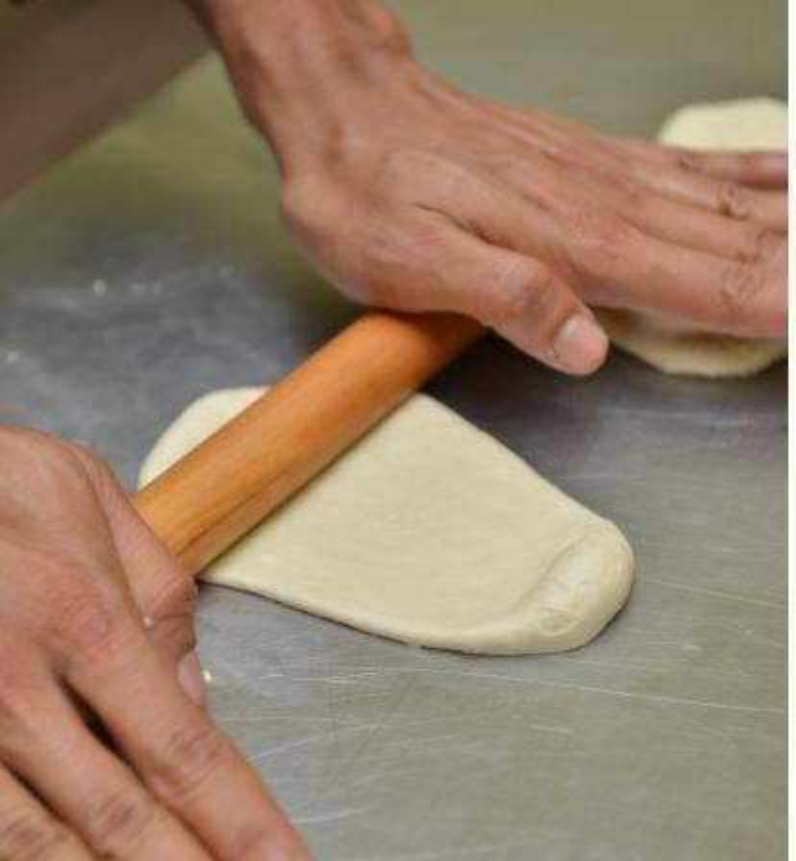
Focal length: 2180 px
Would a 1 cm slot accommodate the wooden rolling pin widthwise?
no
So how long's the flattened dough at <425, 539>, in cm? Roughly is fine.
The real-world length of the flattened dough at <425, 539> comes to approximately 14 cm.
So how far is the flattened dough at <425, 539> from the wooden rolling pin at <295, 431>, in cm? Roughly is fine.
The distance from the flattened dough at <425, 539> to the wooden rolling pin at <295, 431> is 5 cm.
